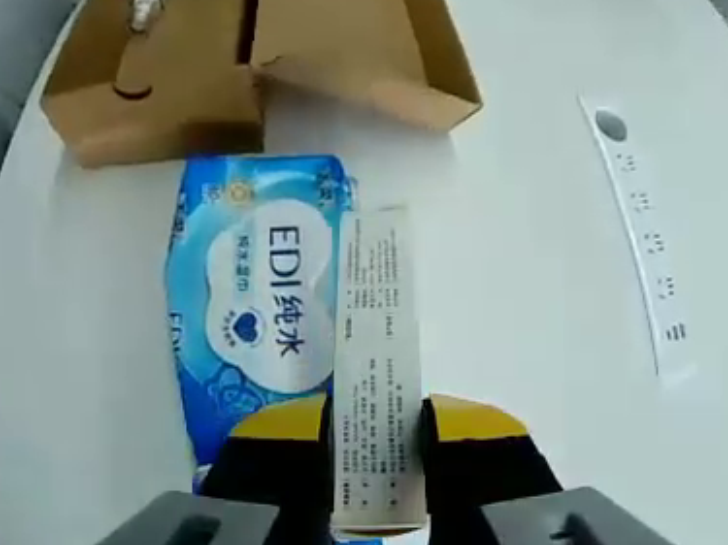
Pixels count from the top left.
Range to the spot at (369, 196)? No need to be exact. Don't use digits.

Twenty-nine centimetres.

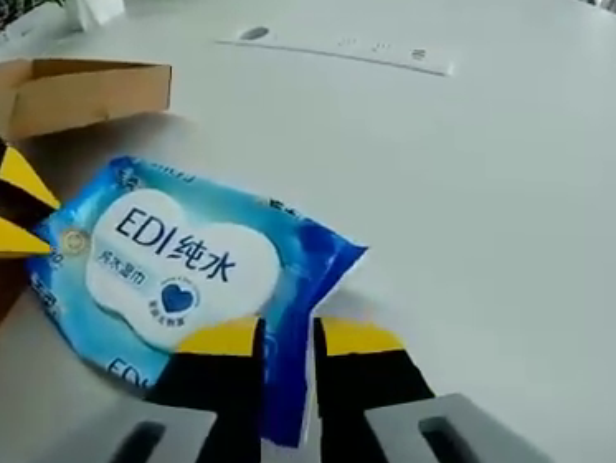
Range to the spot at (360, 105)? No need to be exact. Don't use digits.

Twenty-eight centimetres.

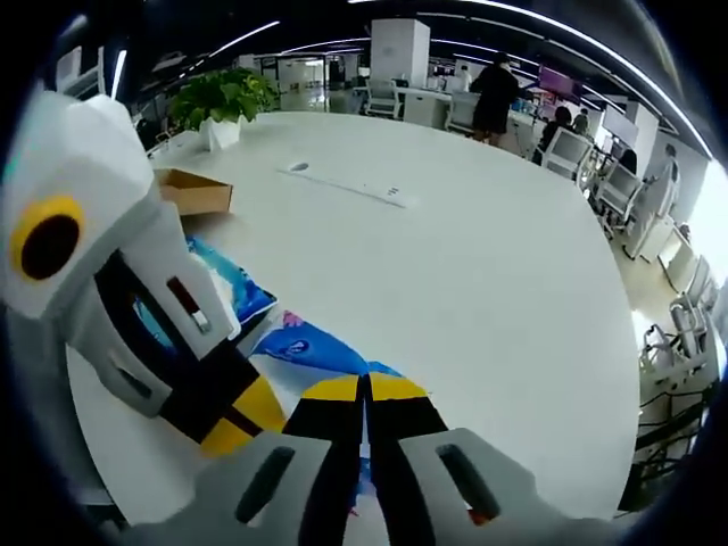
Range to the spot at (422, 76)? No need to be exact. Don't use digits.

Three hundred ninety centimetres.

